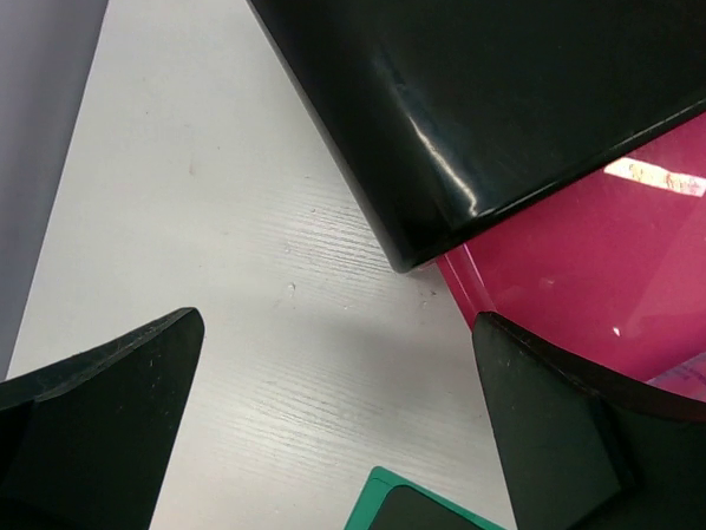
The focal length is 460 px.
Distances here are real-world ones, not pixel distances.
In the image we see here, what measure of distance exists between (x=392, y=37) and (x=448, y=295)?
206 mm

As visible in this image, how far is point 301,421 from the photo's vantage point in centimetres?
31.8

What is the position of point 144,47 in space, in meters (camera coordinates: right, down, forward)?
(-0.156, -0.163, 0.343)

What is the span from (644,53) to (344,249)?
218 mm

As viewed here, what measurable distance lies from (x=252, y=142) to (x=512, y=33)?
0.235 metres

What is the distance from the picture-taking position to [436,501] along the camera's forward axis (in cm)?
30.4

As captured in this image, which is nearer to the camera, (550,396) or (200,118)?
(550,396)

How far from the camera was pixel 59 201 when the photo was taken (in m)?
0.346

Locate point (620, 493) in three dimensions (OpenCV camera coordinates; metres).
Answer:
(0.040, 0.034, 0.068)

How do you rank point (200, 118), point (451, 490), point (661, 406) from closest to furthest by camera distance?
point (661, 406) → point (451, 490) → point (200, 118)

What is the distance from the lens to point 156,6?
1.128ft

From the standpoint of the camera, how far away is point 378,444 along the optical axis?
311mm

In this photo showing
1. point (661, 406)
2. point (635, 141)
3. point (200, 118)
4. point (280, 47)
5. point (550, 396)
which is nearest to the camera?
point (661, 406)

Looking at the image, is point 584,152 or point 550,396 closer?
point 550,396

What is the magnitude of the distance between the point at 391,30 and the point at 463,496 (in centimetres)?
28.7

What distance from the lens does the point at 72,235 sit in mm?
343

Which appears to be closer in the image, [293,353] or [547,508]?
[547,508]

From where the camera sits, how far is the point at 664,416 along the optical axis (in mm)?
62

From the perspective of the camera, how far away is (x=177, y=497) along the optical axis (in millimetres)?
325

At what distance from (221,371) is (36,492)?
259mm

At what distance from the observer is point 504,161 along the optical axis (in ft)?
0.420

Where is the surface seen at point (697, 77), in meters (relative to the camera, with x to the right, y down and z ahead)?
(0.093, -0.051, 0.124)
